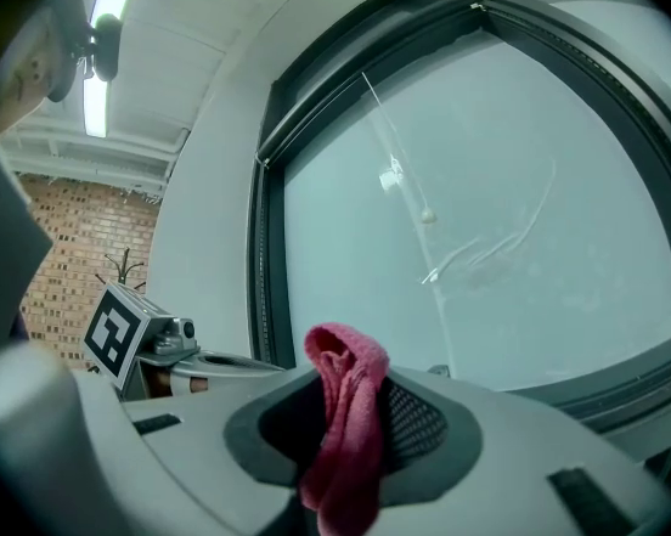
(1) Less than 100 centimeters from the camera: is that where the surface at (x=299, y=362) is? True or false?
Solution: true
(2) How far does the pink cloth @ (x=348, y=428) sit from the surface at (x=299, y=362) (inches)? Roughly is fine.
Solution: The vector from the surface at (x=299, y=362) to the pink cloth @ (x=348, y=428) has a length of 17 inches.
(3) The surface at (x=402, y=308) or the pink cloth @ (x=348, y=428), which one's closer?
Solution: For the pink cloth @ (x=348, y=428) versus the surface at (x=402, y=308), closer to the camera is the pink cloth @ (x=348, y=428).
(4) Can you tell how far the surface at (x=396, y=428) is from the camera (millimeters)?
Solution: In camera coordinates, the surface at (x=396, y=428) has a depth of 69 millimeters.
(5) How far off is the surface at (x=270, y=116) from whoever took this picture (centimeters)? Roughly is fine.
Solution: From where the picture was taken, the surface at (x=270, y=116) is about 75 centimeters away.
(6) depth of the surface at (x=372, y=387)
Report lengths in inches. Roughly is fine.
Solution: The surface at (x=372, y=387) lies at roughly 3 inches from the camera.
